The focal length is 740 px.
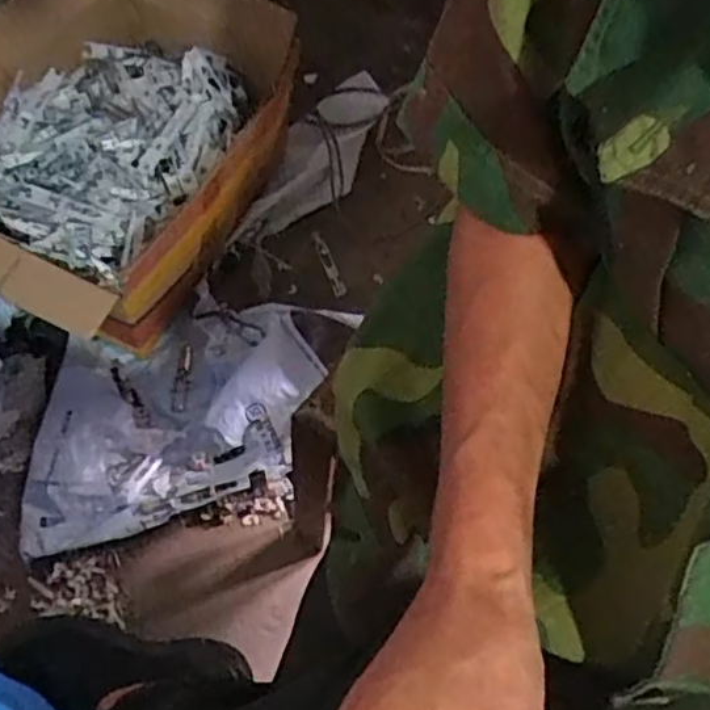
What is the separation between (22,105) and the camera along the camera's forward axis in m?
0.948

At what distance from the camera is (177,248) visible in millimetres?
910

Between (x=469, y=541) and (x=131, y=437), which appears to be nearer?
(x=469, y=541)

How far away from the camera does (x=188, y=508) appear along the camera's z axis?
0.950 meters

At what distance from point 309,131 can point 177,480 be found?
58.0 centimetres

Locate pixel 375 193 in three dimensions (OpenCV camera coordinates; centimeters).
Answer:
(3.4, -25.9, 118.9)

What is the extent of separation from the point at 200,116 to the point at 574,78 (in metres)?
0.841

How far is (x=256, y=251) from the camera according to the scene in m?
1.129

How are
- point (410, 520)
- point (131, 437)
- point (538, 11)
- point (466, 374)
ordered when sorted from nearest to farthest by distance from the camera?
point (538, 11) → point (466, 374) → point (410, 520) → point (131, 437)

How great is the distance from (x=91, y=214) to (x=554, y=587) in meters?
0.761

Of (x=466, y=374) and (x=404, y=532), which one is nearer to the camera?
(x=466, y=374)

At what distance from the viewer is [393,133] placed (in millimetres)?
1187

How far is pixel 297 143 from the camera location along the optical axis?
1.165m

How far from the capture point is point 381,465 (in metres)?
0.454

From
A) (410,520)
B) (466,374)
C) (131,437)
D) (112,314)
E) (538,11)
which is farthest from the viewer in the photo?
(131,437)

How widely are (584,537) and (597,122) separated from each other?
20.5 centimetres

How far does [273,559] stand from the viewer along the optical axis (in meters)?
0.973

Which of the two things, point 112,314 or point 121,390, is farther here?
point 121,390

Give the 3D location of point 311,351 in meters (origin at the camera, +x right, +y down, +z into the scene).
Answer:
(-0.058, -0.005, 0.983)

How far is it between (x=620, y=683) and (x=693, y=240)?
0.205 meters

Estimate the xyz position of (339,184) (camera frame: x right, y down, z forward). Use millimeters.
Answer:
(-25, -268, 1162)

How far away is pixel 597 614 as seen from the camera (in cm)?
36.1

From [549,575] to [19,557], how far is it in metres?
0.796
